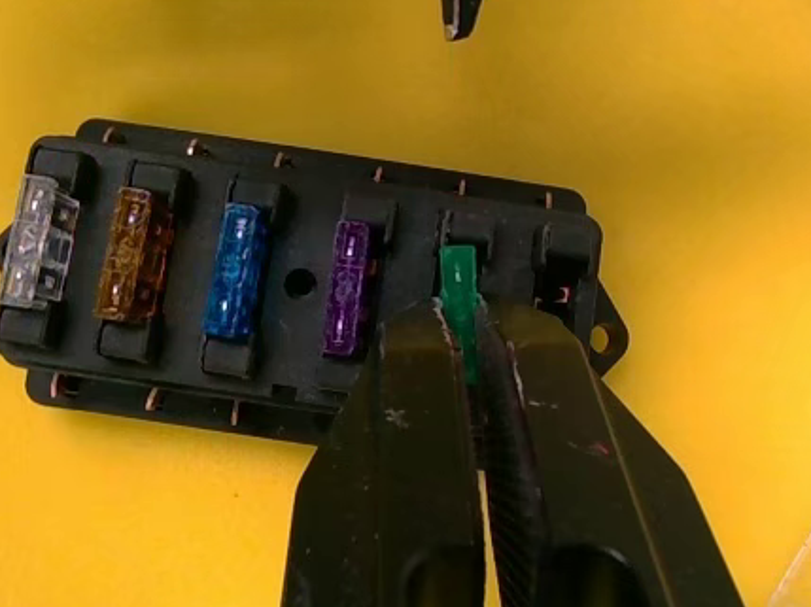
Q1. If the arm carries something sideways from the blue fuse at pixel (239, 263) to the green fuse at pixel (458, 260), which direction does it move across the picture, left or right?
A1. right

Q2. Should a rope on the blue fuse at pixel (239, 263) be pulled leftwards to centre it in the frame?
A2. no

